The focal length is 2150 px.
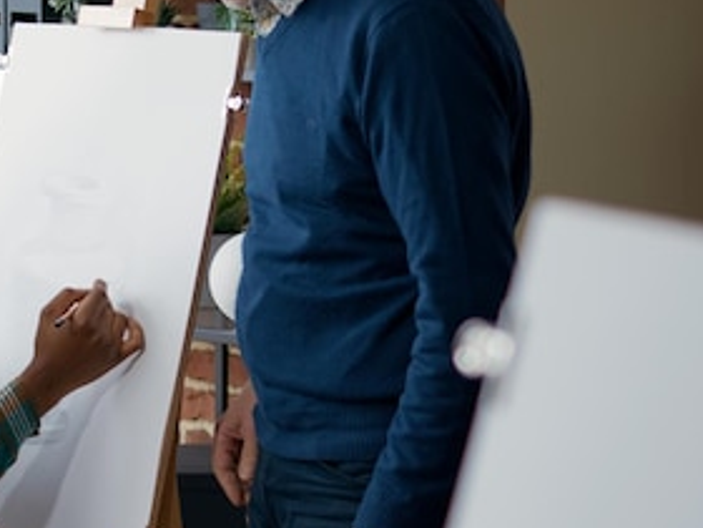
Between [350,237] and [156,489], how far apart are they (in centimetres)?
62

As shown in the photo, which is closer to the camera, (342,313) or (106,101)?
(342,313)

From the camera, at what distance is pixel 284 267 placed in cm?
205

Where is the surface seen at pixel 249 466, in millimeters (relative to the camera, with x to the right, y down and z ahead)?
(-111, 220, 2343)

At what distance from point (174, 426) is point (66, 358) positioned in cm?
15

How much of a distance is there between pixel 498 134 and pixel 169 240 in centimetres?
70

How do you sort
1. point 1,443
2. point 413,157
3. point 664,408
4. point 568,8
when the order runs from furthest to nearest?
point 568,8 → point 1,443 → point 413,157 → point 664,408

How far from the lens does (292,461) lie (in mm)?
2111

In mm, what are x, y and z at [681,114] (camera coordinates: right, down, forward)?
(550, -250, 3626)

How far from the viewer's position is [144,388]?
8.21ft

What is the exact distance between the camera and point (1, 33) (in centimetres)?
341

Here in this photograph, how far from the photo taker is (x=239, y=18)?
294 cm

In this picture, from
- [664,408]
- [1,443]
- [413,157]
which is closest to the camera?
[664,408]

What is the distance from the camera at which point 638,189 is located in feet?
11.6

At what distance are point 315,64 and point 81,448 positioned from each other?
0.77m

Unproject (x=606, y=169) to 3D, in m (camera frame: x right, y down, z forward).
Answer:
(0.40, -0.15, 3.42)

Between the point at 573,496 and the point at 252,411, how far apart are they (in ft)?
4.61

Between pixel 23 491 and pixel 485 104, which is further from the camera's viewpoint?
pixel 23 491

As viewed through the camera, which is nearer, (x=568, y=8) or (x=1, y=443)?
(x=1, y=443)

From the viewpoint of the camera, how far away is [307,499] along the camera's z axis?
2.10 meters

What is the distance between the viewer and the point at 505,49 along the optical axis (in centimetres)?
195

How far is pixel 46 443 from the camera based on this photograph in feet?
8.56

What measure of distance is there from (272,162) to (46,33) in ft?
2.50
